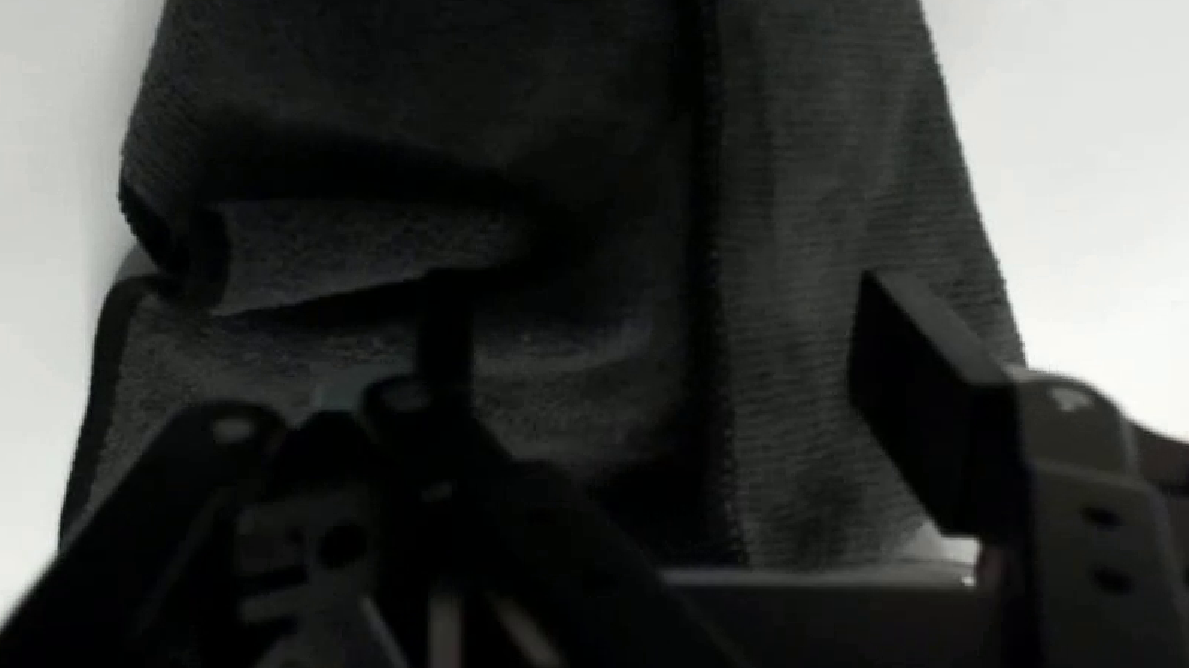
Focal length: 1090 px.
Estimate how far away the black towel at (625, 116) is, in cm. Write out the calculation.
Real size ~ 15.9 cm
Endpoints: (140, 90), (953, 135)
Size in pixels = sqrt((953 - 140)**2 + (135 - 90)**2) = 814 px
Depth = focal length * real size / size in pixels = 1090 * 15.9 / 814 = 21.3 cm
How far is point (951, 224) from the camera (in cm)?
21.7
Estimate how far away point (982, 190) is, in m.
0.25
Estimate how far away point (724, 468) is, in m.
0.19
